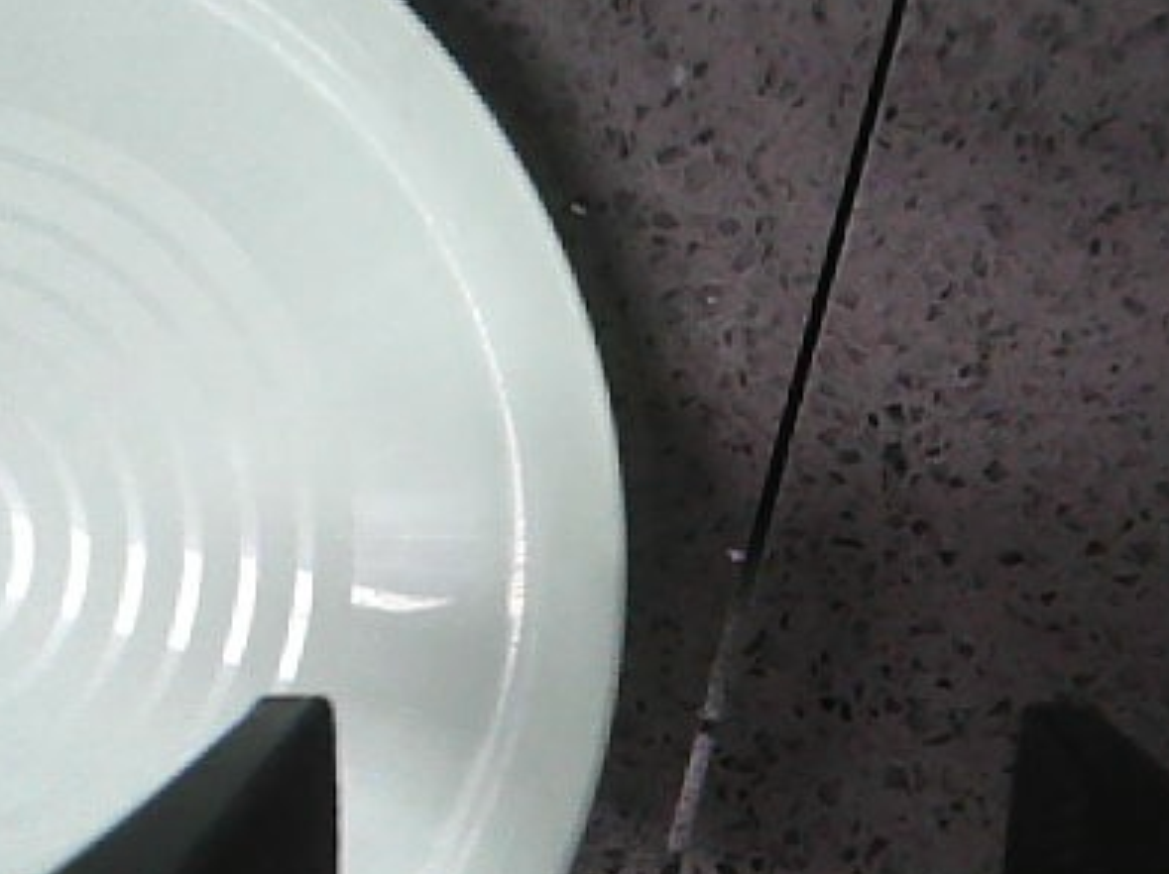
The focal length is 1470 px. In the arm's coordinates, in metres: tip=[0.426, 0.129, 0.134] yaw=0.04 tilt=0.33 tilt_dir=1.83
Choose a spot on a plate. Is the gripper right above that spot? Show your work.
Plate: pixel (171, 390)
Where the gripper would land: (709, 659)
Error right in the image: about -0.066 m
Error up in the image: about 0.032 m
Image right, in the arm's axes = (cos(yaw), sin(yaw)) = (cos(0.04), sin(0.04)) = (0.999, 0.040)
Image up, in the arm's axes = (-sin(yaw), cos(yaw)) = (-0.040, 0.999)
Move = error right * image right + error up * image up = -0.066 * (0.999, 0.040) + 0.032 * (-0.040, 0.999) = (-0.067, 0.029) m
Goal = tip + move = (0.426, 0.129) + (-0.067, 0.029) = (0.359, 0.158) m
Length of the move = sqrt((-0.067)^2 + 0.029^2) = 0.073 m
Lined up (within 0.02 m)? 0.073 >= 0.02, so no
